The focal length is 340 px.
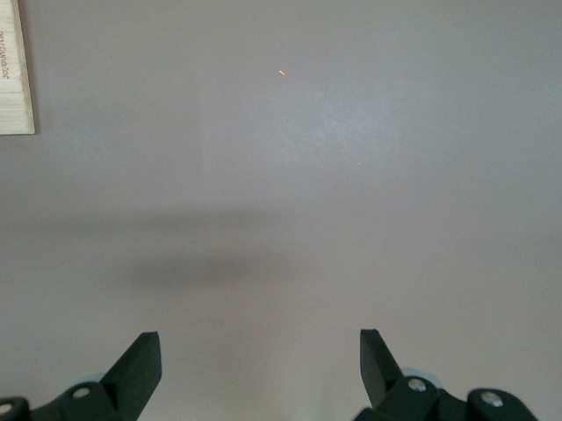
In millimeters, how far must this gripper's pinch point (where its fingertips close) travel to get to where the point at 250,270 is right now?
432

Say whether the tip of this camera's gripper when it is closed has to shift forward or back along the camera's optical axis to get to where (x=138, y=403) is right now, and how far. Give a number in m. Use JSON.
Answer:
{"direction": "back", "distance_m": 0.040}

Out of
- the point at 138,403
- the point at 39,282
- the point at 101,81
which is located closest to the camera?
the point at 138,403

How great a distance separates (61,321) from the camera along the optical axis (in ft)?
1.968

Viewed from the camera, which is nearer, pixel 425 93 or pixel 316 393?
pixel 425 93

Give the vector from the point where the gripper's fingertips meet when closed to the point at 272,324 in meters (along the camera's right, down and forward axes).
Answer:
(-0.008, 0.141, 0.442)

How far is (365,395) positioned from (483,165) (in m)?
0.462

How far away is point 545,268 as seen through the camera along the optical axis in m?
0.595

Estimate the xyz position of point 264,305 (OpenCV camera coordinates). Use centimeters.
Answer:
(-3.3, 16.6, 60.1)

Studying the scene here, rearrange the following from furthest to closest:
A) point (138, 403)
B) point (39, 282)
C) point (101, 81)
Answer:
point (39, 282) → point (101, 81) → point (138, 403)

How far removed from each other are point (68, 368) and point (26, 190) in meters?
0.328

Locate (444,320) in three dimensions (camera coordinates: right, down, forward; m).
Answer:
(0.291, 0.196, 0.608)

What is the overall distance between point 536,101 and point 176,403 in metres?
0.821

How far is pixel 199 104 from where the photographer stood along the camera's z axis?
1.810 ft

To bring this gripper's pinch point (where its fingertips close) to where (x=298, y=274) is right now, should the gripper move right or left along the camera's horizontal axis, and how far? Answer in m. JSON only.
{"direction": "right", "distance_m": 0.037}

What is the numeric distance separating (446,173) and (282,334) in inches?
15.74

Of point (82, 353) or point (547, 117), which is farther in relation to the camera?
point (82, 353)

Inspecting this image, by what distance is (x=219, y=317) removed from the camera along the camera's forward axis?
1.977ft

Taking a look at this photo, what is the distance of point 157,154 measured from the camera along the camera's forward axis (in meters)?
0.562

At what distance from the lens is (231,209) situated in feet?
1.890

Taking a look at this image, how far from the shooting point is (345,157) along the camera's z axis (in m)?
0.566

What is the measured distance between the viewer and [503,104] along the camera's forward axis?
555mm

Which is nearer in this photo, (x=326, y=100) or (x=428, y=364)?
(x=326, y=100)

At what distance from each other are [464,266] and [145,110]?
60.6 centimetres

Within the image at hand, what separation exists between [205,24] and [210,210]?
0.973ft

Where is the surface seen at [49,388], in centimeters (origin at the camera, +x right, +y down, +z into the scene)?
(-42.8, 32.5, 61.7)

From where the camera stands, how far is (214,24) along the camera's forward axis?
0.535 m
